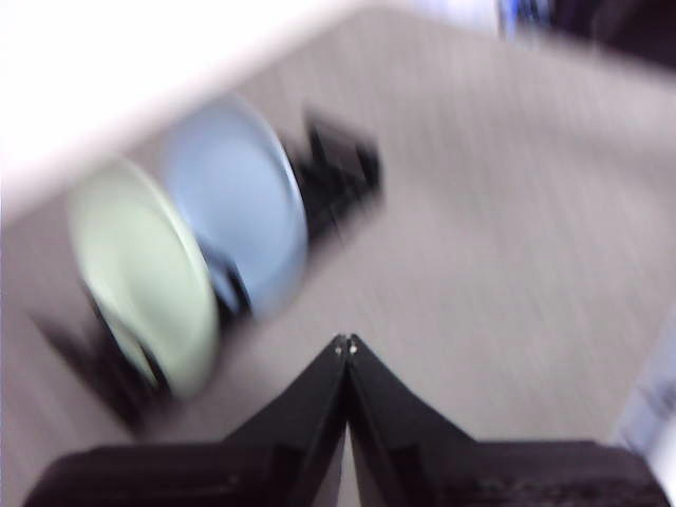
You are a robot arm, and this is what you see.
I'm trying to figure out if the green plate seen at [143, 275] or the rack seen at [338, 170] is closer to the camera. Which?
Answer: green plate
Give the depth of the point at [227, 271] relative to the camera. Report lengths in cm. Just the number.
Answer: 52.7
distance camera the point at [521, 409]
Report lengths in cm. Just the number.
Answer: 45.3
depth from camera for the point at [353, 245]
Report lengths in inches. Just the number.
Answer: 23.4
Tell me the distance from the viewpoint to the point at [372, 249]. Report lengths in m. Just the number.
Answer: 0.586
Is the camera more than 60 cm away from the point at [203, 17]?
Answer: Yep
